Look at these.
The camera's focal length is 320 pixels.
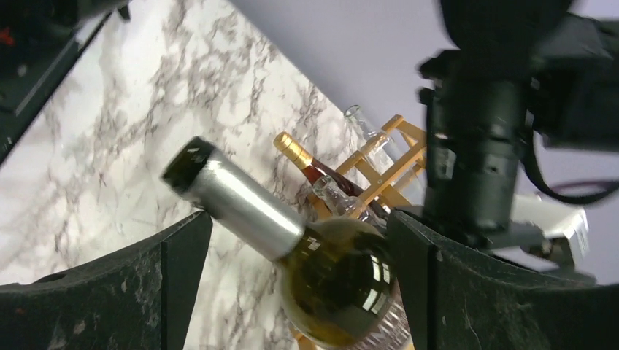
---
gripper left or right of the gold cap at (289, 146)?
right

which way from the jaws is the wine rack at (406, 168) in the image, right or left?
right

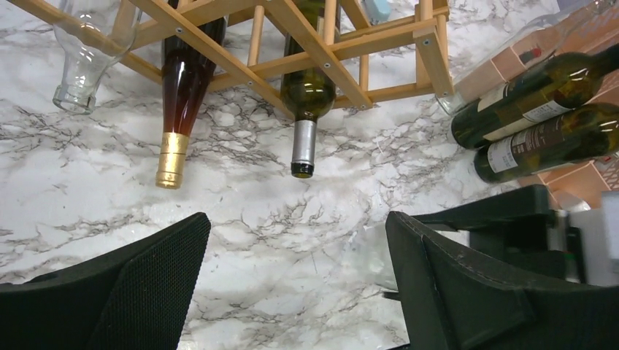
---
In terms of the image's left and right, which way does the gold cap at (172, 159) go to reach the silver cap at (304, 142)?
right

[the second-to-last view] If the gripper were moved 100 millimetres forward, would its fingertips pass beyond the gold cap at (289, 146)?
No

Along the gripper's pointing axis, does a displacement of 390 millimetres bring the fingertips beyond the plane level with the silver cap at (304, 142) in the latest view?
Yes

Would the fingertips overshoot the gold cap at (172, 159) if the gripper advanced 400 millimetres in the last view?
Yes

